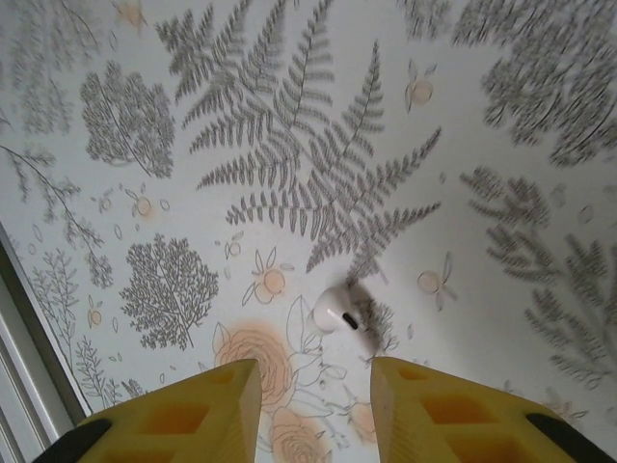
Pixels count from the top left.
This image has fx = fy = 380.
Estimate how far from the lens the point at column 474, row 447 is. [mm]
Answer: 59
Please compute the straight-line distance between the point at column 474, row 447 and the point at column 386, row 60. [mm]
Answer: 135
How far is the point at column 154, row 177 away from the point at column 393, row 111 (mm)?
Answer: 121
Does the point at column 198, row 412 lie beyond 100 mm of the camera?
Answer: no
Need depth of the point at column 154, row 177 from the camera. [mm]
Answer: 190
